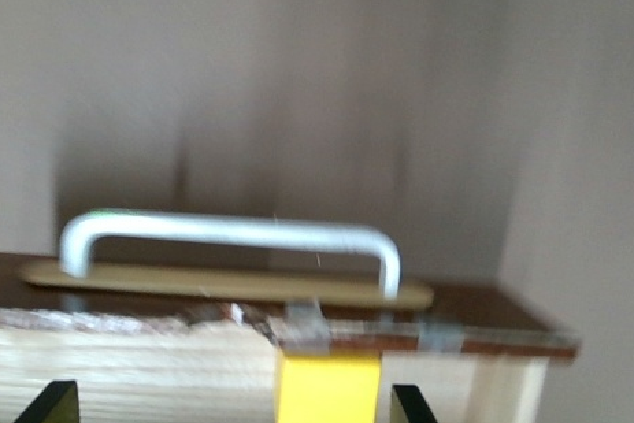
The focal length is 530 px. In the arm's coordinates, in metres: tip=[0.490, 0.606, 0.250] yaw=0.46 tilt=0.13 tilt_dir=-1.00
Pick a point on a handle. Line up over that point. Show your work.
Handle: pixel (229, 236)
Spot straight below the gripper: (252, 200)
Offset right in the picture ≈ -0.010 m
Offset up in the picture ≈ 0.014 m, after correcting for the viewing angle (in raw pixels, the point is below the landing spot)
Picture right, in the arm's axes = (cos(yaw), sin(yaw)) = (cos(0.46), sin(0.46)) = (0.896, 0.444)
Picture up, in the arm's axes = (-sin(yaw), cos(yaw)) = (-0.444, 0.896)
Move = offset right × picture right + offset up × picture up = -0.010 × (0.896, 0.444) + 0.014 × (-0.444, 0.896) = (-0.015, 0.008) m
Target = tip + move = (0.490, 0.606) + (-0.015, 0.008) = (0.475, 0.614) m
Distance to move = √((-0.015)² + 0.008²) = 0.017 m
Lined up before moving (within 0.02 m)? 0.017 < 0.02, so yes
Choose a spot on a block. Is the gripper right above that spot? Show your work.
Block: pixel (329, 397)
Spot straight below the gripper: (252, 200)
Offset right in the picture ≈ 0.041 m
Offset up in the picture ≈ -0.071 m
Picture right, in the arm's axes = (cos(yaw), sin(yaw)) = (cos(0.46), sin(0.46)) = (0.896, 0.444)
Picture up, in the arm's axes = (-sin(yaw), cos(yaw)) = (-0.444, 0.896)
Move = offset right × picture right + offset up × picture up = 0.041 × (0.896, 0.444) + (-0.071) × (-0.444, 0.896) = (0.068, -0.045) m
Target = tip + move = (0.490, 0.606) + (0.068, -0.045) = (0.558, 0.561) m
Distance to move = √(0.068² + (-0.045)²) = 0.082 m
Lined up (within 0.02 m)? 0.082 ≥ 0.02, so no
